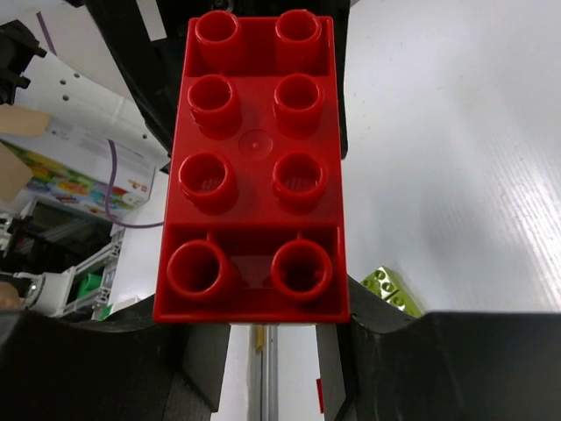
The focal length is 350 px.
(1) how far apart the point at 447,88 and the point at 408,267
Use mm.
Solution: My estimate is 223 mm.
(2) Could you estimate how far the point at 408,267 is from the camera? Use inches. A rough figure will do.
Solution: 14 in.
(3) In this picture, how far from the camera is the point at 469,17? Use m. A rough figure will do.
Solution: The point at 469,17 sits about 0.43 m away.
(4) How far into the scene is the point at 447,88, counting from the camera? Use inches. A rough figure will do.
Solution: Roughly 16 in.
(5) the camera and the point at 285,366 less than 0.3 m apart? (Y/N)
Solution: N
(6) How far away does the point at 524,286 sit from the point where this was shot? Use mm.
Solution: I'd say 283 mm.
